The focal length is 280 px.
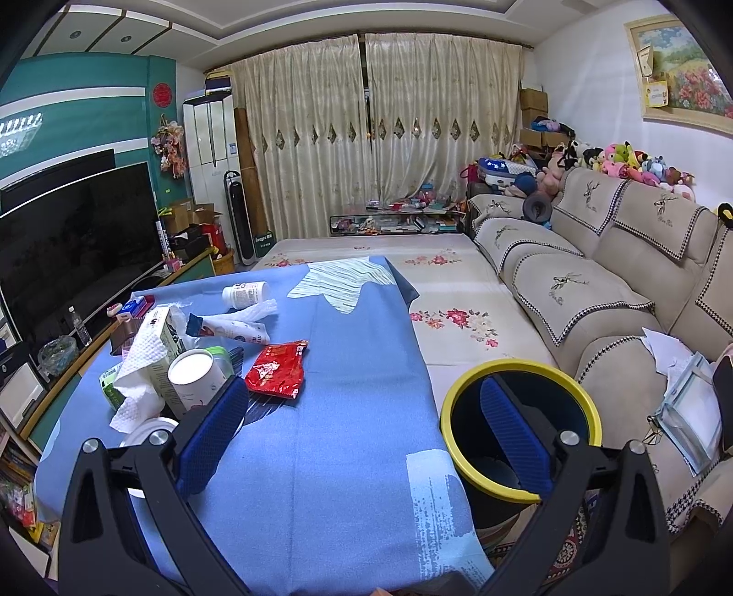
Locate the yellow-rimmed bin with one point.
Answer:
(458, 440)

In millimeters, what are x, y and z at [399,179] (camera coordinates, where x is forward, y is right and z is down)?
(2684, 366, -1235)

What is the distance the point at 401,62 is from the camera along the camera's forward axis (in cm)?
200.2

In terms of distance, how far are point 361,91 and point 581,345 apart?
2760 millimetres

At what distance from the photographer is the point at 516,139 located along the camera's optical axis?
222.6 centimetres

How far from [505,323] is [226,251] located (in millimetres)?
2365

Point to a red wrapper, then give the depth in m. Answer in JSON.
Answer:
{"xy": [277, 369], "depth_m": 0.335}

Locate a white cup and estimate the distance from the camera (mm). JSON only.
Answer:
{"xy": [197, 378], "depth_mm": 222}

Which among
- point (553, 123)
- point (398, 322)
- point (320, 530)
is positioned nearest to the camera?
point (320, 530)

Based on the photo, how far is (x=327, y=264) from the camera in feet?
1.881

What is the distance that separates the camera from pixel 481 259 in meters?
1.897

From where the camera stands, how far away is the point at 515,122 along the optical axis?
7.021 feet

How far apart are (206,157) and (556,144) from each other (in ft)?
10.197

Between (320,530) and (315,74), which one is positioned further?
(315,74)

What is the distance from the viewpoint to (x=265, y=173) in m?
2.664

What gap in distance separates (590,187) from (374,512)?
2.053 meters

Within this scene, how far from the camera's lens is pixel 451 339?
117.7cm

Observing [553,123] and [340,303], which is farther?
[553,123]

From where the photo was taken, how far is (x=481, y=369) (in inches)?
14.94

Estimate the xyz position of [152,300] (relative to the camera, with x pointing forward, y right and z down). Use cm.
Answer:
(53.5, -50.6, 0.2)
